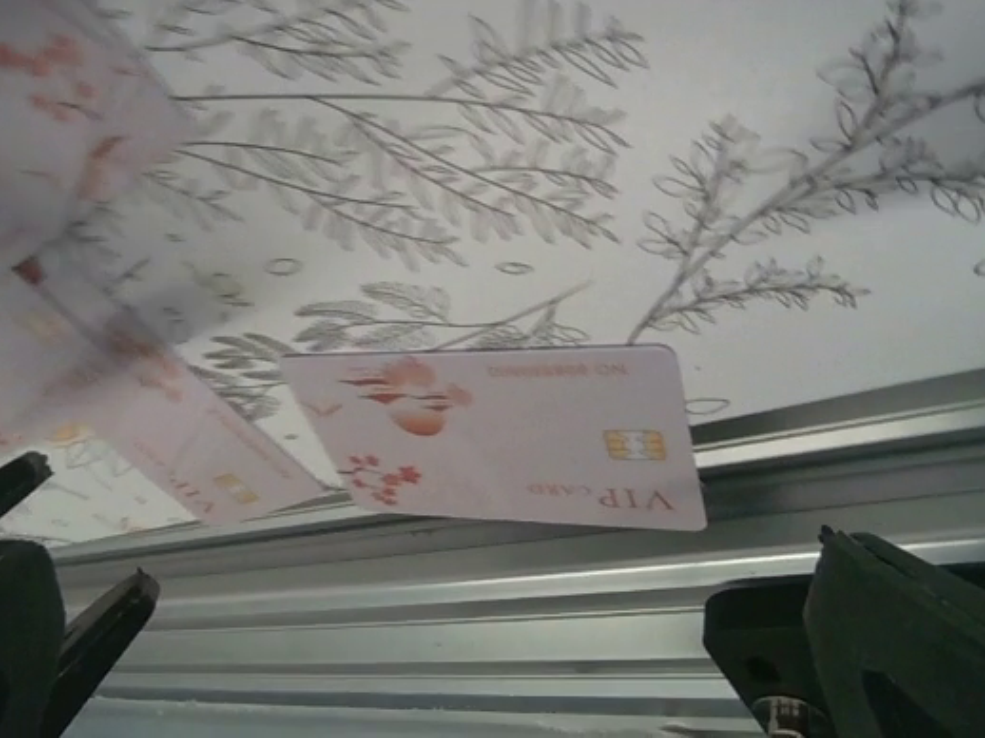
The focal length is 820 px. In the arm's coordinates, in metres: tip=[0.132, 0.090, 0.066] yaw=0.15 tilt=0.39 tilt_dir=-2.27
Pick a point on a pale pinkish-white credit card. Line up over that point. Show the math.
Pale pinkish-white credit card: pixel (537, 434)
Spot straight below the gripper: (551, 260)
Offset right in the image ≈ 0.000 m
Offset up in the image ≈ -0.047 m
Image right, in the arm's axes = (cos(yaw), sin(yaw)) = (cos(0.15), sin(0.15)) = (0.989, 0.149)
Image up, in the arm's axes = (-sin(yaw), cos(yaw)) = (-0.149, 0.989)
Move = offset right × image right + offset up × image up = 0.000 × (0.989, 0.149) + (-0.047) × (-0.149, 0.989) = (0.007, -0.046) m
Goal = tip + move = (0.132, 0.090) + (0.007, -0.046) = (0.139, 0.044) m
Distance to move = √(0.007² + (-0.046)²) = 0.047 m
Lined up before moving (within 0.02 m)? 0.047 ≥ 0.02, so no
